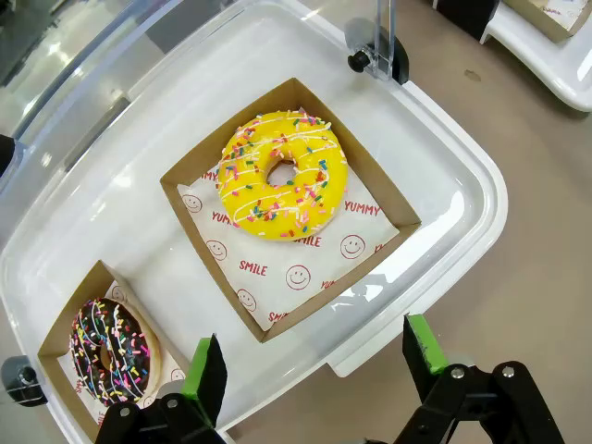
<question>What would you say the width of the yellow donut at [289, 212] is?</question>
<answer>0.088 meters</answer>
<question>Not the length, the width: how wide is the brown cardboard box at [290, 96]?</question>
<answer>0.132 meters</answer>
